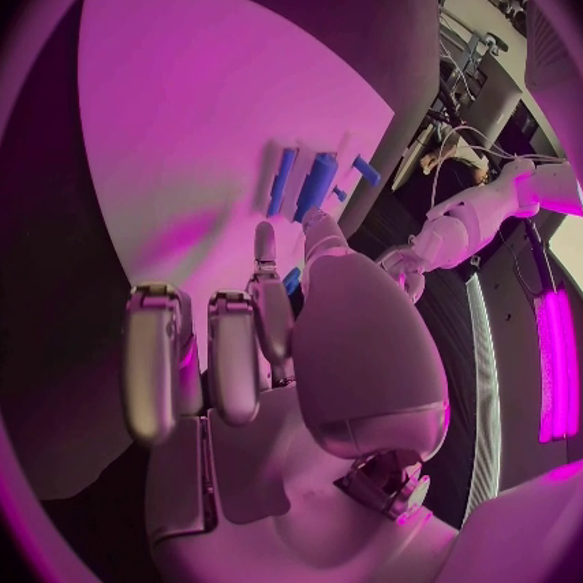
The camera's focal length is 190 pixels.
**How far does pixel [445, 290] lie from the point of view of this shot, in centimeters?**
181.7 cm

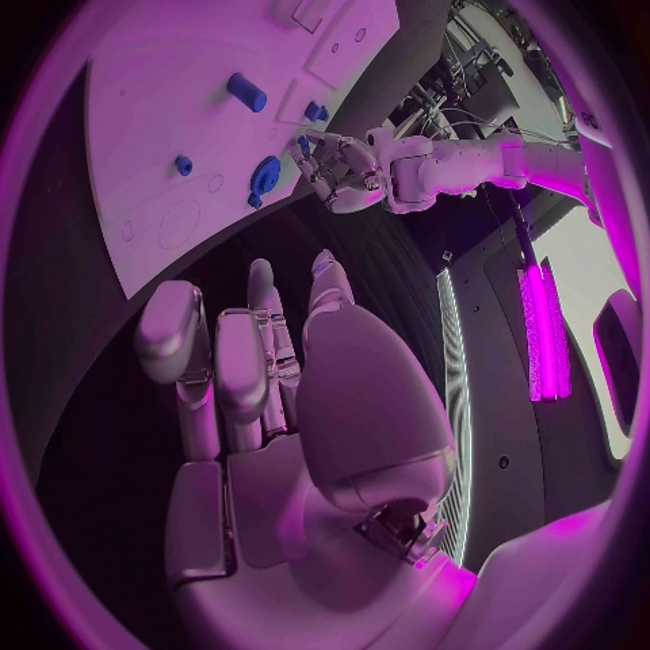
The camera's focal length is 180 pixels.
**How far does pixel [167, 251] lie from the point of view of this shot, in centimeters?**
18.5 cm

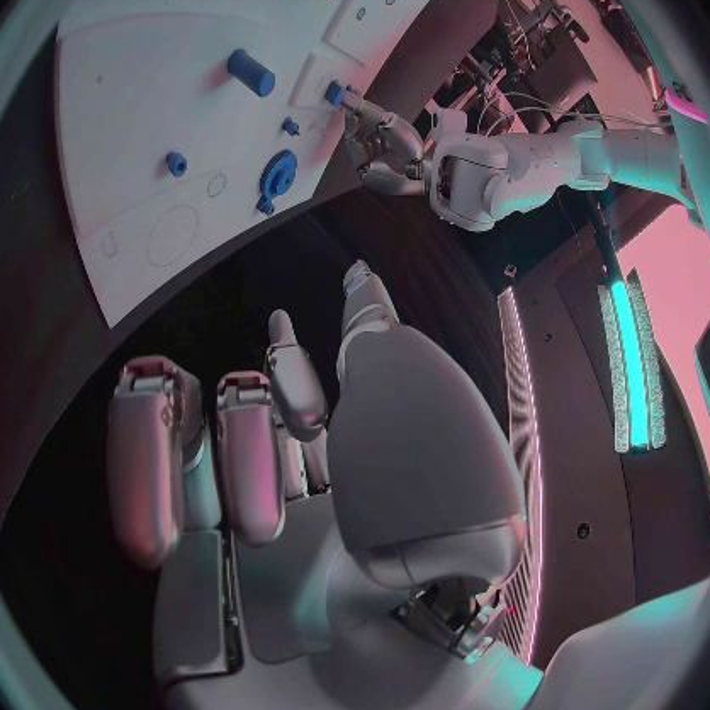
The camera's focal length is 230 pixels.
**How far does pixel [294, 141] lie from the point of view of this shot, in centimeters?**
24.9 cm

